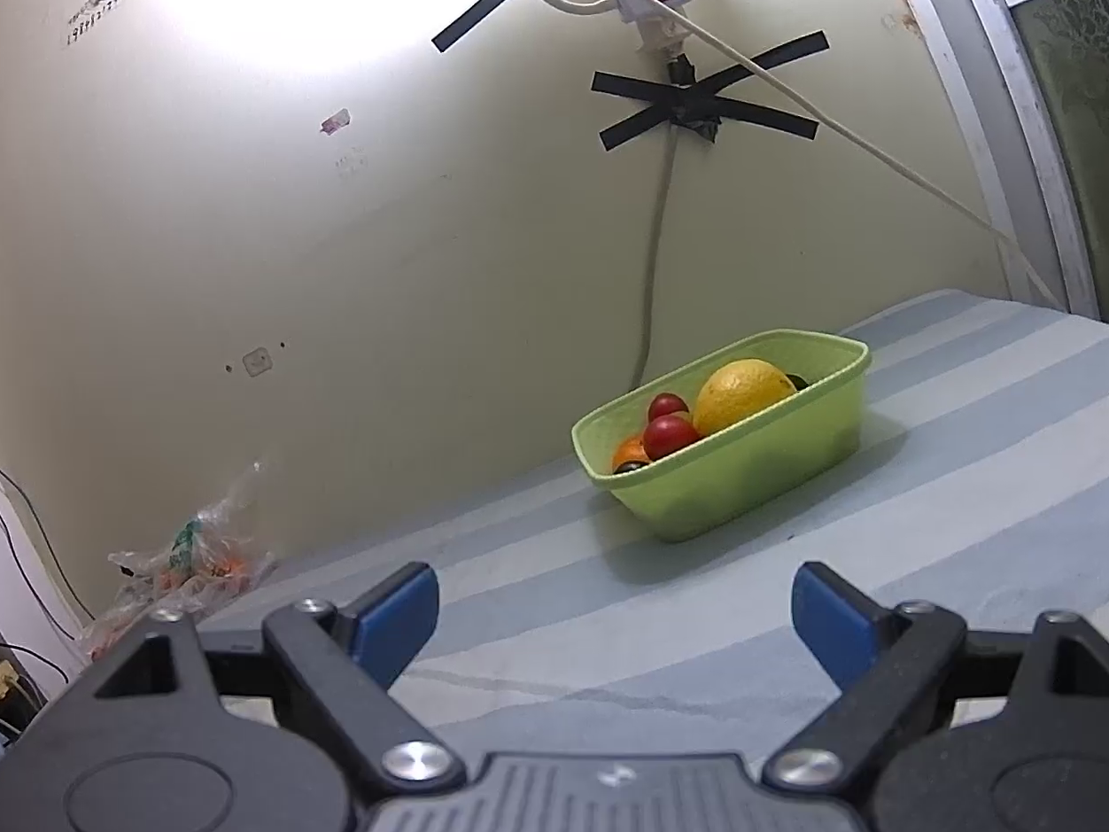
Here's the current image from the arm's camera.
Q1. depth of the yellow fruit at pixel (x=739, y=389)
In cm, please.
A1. approx. 34.7 cm

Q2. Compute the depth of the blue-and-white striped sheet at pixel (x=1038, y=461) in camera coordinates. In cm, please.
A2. approx. 26.3 cm

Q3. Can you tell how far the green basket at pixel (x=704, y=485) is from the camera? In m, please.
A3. approx. 0.338 m

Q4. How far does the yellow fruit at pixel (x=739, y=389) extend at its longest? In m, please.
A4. approx. 0.054 m

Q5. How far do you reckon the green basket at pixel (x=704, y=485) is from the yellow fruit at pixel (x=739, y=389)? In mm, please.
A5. approx. 54 mm

